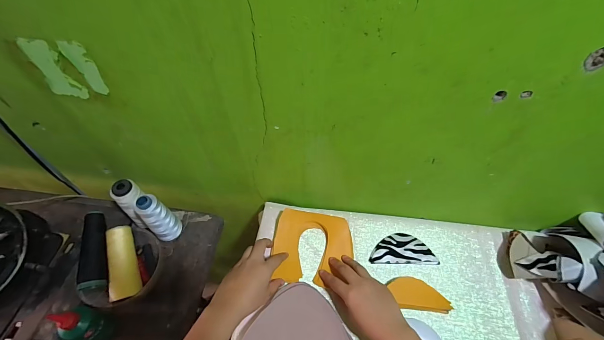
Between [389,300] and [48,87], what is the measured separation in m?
0.565

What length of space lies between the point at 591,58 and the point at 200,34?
38.4 centimetres

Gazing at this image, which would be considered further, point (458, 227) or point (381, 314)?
point (458, 227)

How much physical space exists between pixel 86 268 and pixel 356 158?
0.440 m

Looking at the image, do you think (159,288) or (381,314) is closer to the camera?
(381,314)

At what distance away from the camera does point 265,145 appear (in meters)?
0.439

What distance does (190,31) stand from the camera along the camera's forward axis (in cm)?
30.2

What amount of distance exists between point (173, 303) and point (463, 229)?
1.728 feet

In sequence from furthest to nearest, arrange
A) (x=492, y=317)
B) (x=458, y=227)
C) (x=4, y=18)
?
1. (x=458, y=227)
2. (x=492, y=317)
3. (x=4, y=18)

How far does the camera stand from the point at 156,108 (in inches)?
16.36

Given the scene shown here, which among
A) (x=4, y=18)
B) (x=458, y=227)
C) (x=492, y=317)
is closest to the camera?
(x=4, y=18)

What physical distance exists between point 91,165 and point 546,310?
0.833m

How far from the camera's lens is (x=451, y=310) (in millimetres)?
444

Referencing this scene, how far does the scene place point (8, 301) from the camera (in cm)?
45.1

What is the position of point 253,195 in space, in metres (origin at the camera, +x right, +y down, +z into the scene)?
(-0.097, 0.052, 0.573)

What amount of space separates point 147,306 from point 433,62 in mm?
527

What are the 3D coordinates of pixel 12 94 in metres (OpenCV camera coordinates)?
(-0.439, -0.114, 0.431)

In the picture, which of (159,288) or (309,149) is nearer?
(309,149)

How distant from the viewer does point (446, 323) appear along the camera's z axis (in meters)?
0.438

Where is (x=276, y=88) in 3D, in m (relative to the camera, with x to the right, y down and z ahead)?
(-0.031, -0.100, 0.349)

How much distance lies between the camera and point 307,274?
19.16 inches

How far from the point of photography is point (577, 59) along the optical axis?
0.268m

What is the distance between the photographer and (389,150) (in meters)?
0.411
